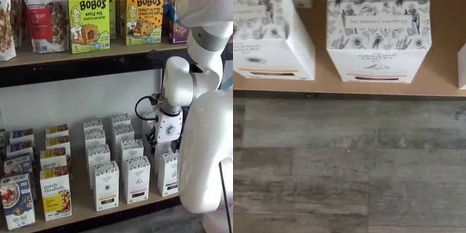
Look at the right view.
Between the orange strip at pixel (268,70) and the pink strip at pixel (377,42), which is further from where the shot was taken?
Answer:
The orange strip.
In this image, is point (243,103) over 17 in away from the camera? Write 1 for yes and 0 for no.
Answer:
1
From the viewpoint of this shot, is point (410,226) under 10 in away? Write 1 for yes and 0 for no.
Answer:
0
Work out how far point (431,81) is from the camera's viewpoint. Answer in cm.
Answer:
52.7 cm.
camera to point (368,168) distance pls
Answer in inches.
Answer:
23.0 in.
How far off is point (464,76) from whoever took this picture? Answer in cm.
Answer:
48.2 cm.
